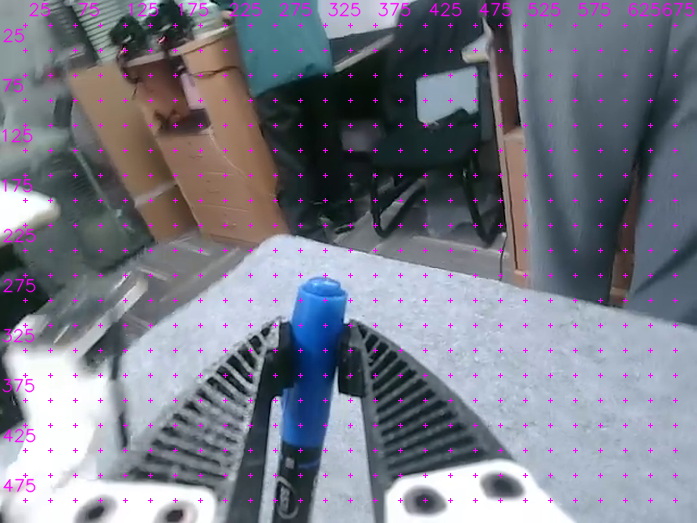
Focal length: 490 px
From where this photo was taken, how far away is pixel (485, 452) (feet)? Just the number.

0.3

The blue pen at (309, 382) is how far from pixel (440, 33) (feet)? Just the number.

5.1

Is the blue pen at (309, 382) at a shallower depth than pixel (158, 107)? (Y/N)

Y

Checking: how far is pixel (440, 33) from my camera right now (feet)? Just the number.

4.8

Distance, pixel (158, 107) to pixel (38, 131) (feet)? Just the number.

1.7

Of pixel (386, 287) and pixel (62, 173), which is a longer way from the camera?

pixel (62, 173)

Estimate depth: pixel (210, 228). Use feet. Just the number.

7.5

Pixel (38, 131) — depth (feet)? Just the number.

6.7

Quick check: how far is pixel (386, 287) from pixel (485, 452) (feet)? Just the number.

1.5

